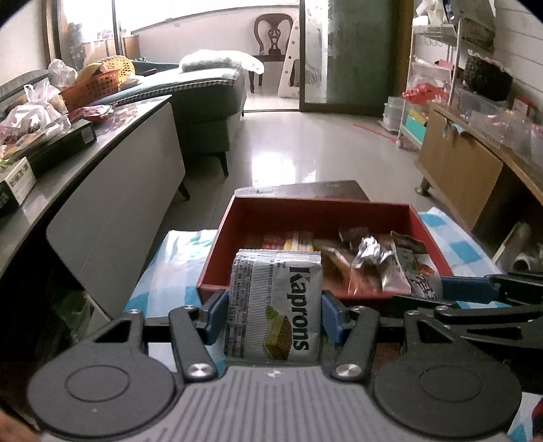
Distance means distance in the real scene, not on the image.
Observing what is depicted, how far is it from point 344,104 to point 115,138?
5.565ft

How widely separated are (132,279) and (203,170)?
682 mm

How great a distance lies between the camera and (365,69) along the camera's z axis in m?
1.469

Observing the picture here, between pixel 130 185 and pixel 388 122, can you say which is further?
pixel 388 122

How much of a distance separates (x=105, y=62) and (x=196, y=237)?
1104 mm

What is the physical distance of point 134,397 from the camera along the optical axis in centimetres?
4.3

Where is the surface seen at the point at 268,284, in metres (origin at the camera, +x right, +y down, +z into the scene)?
(-0.003, 0.028, 0.141)

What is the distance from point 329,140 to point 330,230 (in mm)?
1056

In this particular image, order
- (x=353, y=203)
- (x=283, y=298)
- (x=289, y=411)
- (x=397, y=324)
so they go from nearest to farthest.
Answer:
1. (x=289, y=411)
2. (x=397, y=324)
3. (x=283, y=298)
4. (x=353, y=203)

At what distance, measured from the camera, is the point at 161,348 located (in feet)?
0.811

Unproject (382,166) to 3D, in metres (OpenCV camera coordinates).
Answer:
(0.508, -0.323, 1.074)

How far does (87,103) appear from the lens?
29.72 inches

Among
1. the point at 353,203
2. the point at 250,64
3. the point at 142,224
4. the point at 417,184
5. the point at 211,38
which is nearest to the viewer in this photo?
the point at 353,203

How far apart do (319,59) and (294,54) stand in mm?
367

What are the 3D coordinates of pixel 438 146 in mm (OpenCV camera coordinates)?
(566, -306, 689)

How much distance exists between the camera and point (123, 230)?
46.0 centimetres

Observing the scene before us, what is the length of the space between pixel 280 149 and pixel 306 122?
0.448m

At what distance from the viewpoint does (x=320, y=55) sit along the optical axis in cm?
146.2

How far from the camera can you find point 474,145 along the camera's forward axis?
50.3cm

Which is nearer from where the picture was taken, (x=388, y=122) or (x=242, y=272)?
(x=242, y=272)

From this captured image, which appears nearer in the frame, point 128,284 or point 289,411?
point 289,411

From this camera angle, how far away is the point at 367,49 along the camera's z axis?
1.355m

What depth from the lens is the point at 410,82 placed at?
0.979 meters
